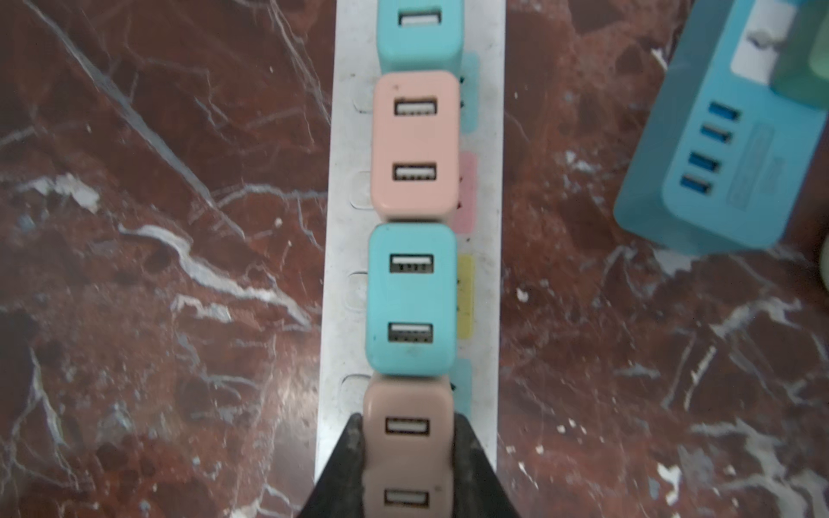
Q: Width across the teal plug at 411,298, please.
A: 0.025 metres.
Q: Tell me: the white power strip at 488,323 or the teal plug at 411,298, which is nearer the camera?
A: The teal plug.
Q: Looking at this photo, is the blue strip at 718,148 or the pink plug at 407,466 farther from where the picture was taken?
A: The blue strip.
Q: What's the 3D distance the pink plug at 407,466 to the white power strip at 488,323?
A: 0.064 metres.
